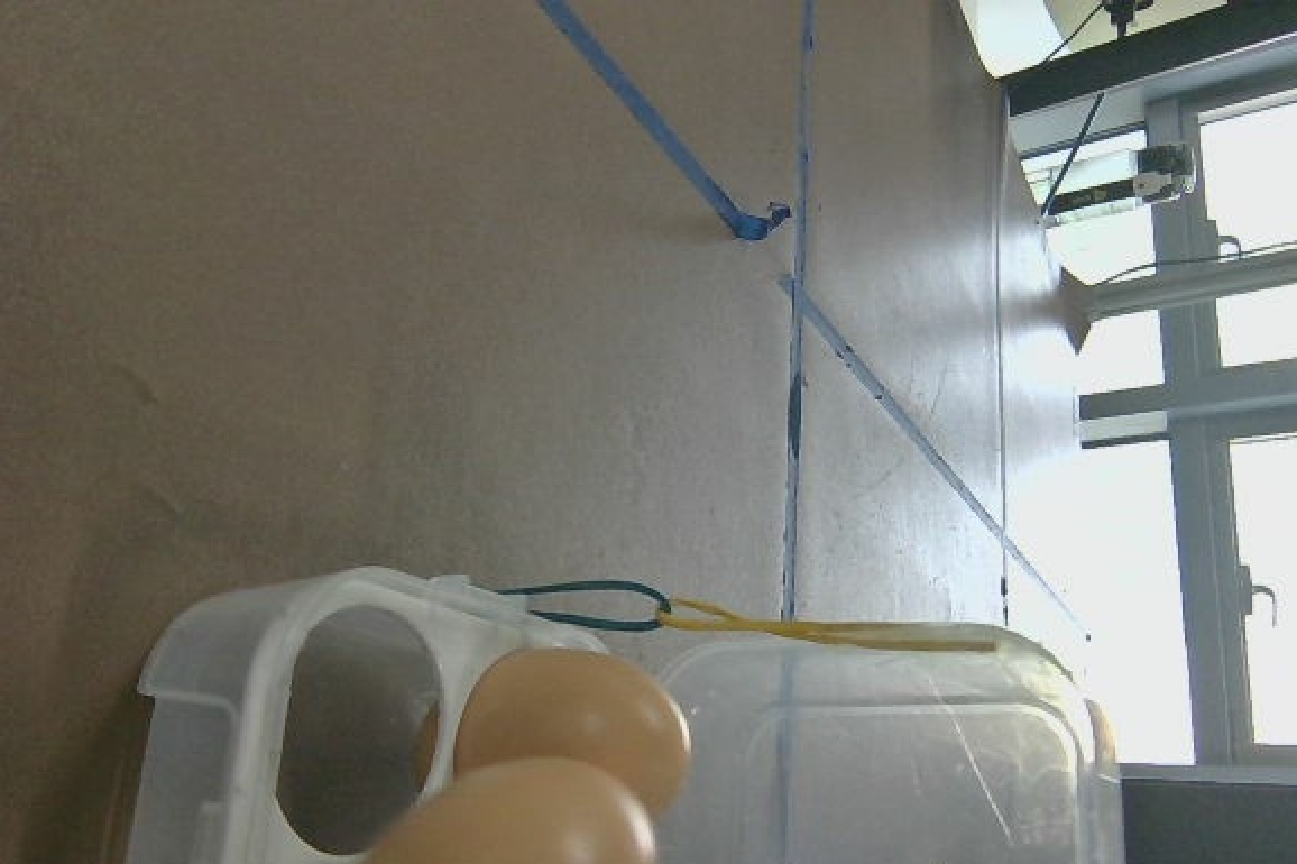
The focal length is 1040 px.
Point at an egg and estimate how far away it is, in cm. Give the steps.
Position in the image: (593, 708)
Endpoints: (468, 700), (690, 747)
Span in the image = √((690 − 468)² + (747 − 700)²) = 227 px
Actual span ≈ 4.6 cm
Depth = focal length × actual span / span in the image = 1040 × 4.6 / 227 = 21.1 cm
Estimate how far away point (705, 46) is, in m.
0.40
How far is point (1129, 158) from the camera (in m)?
1.15
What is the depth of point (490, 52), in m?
0.28
